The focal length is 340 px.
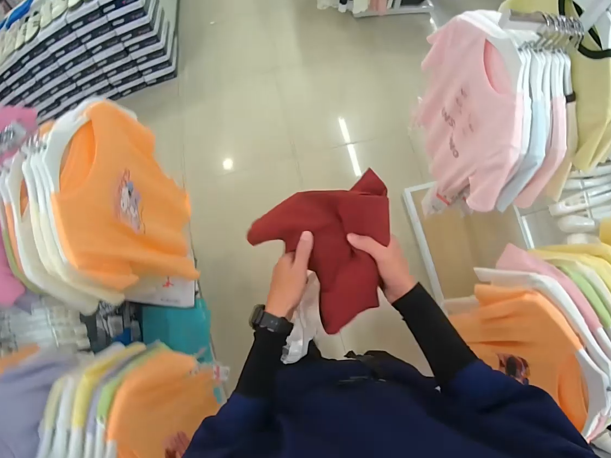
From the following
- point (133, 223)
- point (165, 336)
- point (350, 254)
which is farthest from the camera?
point (165, 336)

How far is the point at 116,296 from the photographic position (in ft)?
2.320

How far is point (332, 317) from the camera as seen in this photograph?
0.454 metres

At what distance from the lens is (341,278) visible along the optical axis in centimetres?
45.7

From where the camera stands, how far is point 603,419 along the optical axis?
0.375m

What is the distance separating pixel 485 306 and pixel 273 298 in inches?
18.62

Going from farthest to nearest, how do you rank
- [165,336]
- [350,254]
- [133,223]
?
[165,336]
[133,223]
[350,254]

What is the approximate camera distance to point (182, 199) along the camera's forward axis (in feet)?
3.539

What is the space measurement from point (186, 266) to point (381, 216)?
744mm

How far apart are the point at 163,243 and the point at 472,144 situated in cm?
85.9

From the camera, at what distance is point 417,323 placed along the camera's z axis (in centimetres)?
44.8

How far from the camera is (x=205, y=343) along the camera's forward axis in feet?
4.204

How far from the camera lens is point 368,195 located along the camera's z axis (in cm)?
45.3

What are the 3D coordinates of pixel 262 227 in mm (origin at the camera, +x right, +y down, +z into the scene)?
(-69, -2, 536)

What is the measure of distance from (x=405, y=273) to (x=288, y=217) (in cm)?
18.5

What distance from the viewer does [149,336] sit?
4.146ft

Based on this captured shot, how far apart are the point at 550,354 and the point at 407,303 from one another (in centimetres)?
32.5

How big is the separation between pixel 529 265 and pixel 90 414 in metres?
0.885

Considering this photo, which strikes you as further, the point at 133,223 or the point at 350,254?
the point at 133,223

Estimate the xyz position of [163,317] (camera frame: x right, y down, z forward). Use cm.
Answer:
(-60.0, 36.4, 127.6)

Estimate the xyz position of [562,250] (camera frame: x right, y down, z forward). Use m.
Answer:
(0.544, 0.046, 0.558)

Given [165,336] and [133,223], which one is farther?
[165,336]

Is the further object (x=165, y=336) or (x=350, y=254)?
(x=165, y=336)
